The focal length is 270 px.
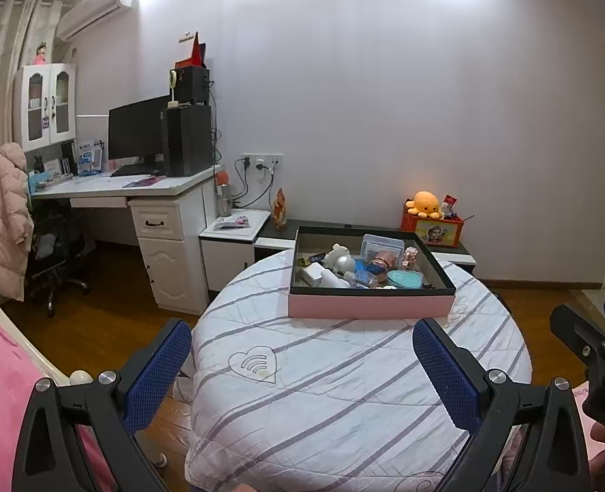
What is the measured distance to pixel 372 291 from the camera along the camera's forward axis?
0.395 m

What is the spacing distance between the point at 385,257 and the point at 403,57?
4.231 ft

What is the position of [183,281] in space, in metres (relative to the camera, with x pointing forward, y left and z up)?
(1.288, 0.616, -0.187)

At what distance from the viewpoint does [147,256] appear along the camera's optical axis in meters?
1.234

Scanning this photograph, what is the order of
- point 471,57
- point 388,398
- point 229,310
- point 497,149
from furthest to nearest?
point 497,149
point 471,57
point 229,310
point 388,398

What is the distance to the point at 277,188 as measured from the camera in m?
1.561

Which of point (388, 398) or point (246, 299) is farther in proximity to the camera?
point (246, 299)

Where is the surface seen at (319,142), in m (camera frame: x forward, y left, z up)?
(1.420, -0.097, 0.575)

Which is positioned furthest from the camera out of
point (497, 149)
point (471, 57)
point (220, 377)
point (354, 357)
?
point (497, 149)

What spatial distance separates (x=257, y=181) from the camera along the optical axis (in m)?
1.544

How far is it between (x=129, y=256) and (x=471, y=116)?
2.654 m

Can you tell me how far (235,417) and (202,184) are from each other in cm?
125.6

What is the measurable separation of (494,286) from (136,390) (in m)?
2.208

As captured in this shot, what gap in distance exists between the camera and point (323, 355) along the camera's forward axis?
1.133ft

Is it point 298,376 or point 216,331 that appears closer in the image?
point 298,376

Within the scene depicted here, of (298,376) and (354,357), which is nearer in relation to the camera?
(298,376)

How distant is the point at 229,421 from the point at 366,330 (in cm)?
24.1

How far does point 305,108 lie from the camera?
1344 mm

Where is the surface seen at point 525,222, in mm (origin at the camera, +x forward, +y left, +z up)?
(1422, -1592, 160)

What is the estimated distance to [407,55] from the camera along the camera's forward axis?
113.0 centimetres

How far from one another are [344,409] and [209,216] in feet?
4.345

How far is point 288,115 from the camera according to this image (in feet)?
4.490

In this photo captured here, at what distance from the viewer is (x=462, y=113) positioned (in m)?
1.224
